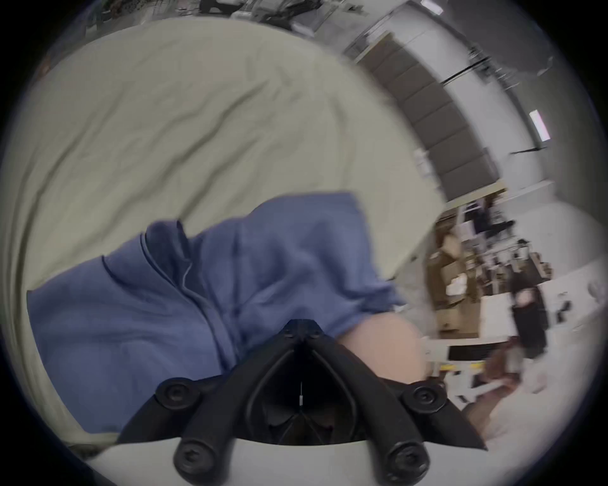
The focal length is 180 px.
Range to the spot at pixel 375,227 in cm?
33.2 centimetres
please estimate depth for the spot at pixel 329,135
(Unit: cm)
31.6 centimetres
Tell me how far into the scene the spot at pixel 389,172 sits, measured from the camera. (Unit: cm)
46.2 centimetres
